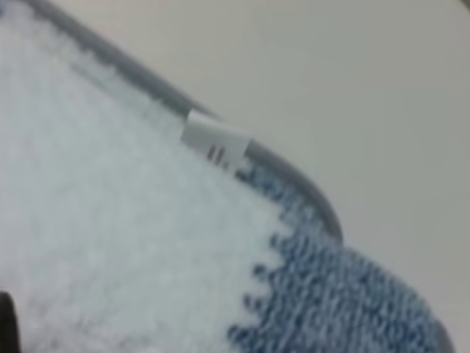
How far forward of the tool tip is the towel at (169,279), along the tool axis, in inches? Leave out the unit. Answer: 1.4
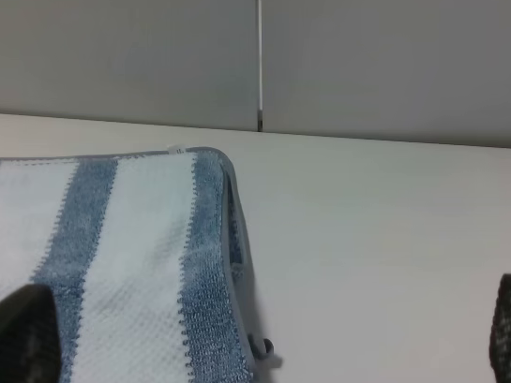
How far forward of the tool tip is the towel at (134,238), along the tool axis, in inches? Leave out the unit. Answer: 14.6
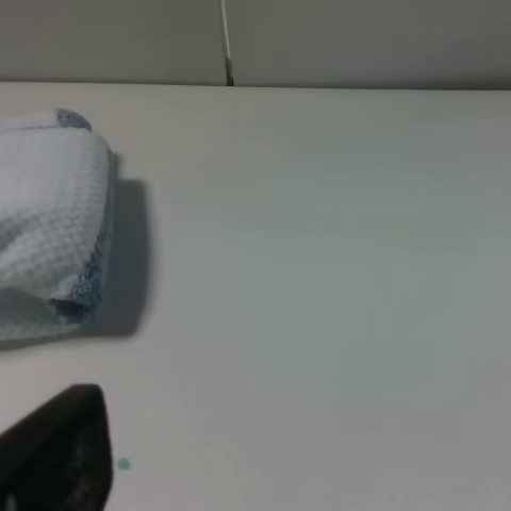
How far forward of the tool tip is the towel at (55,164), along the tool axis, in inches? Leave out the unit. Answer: 14.2
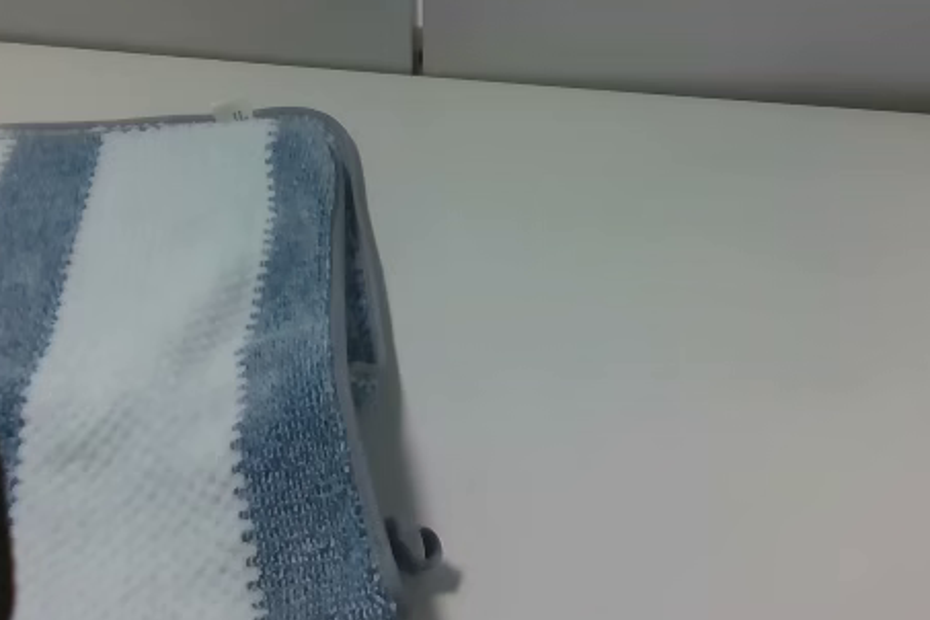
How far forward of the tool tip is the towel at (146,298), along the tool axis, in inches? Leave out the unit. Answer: 14.7
